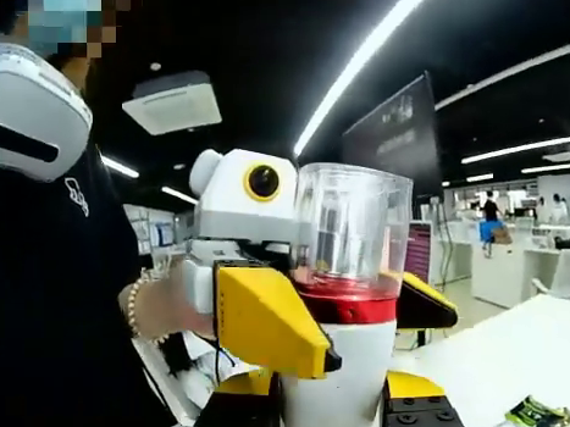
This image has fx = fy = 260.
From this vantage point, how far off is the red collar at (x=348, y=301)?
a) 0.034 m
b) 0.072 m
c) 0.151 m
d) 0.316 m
b
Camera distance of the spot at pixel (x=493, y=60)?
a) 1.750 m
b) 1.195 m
a
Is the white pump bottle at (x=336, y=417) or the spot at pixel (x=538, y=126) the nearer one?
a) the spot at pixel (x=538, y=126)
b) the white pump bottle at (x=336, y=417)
b
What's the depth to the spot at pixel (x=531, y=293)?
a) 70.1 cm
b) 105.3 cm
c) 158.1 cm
c
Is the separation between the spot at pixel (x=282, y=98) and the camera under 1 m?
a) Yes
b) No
b
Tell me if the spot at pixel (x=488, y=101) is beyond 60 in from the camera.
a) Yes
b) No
a
